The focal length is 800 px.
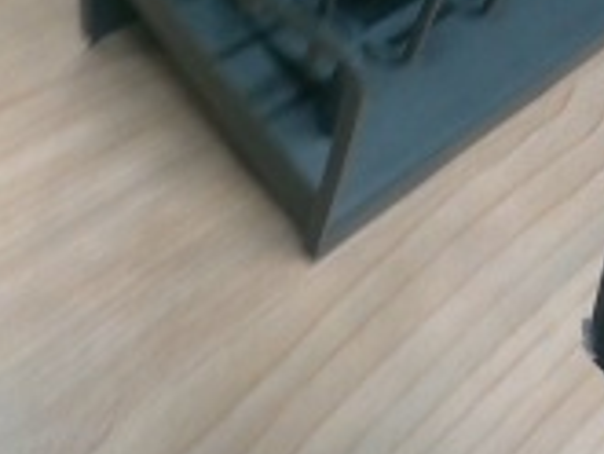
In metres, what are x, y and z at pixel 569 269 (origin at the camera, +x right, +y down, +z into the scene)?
(0.062, 0.010, 0.206)

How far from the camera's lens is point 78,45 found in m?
0.219

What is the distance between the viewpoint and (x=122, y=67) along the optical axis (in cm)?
21.7

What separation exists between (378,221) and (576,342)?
5.0 centimetres

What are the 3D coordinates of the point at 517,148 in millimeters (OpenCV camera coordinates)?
(56, -22, 226)

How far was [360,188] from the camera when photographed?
0.189m

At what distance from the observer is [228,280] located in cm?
18.5

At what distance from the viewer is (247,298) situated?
0.600 feet

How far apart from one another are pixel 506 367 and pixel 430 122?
6.0 cm

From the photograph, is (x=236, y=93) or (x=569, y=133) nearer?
(x=236, y=93)

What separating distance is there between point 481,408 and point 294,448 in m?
0.041

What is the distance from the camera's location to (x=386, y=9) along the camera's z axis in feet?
0.655

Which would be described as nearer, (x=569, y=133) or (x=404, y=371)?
(x=404, y=371)

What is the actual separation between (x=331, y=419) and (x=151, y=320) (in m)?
0.043

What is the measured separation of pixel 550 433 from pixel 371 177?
6.5cm

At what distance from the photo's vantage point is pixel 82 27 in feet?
0.708

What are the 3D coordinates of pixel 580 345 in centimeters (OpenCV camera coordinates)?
(6.0, 2.6, 19.4)

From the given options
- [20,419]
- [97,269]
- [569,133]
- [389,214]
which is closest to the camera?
[20,419]

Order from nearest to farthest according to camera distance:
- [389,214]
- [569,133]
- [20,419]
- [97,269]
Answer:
[20,419], [97,269], [389,214], [569,133]

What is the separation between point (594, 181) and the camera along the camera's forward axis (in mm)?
224

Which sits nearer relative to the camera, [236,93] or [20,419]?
[20,419]

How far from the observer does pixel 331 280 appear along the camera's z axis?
190 millimetres

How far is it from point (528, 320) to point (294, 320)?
0.054 metres
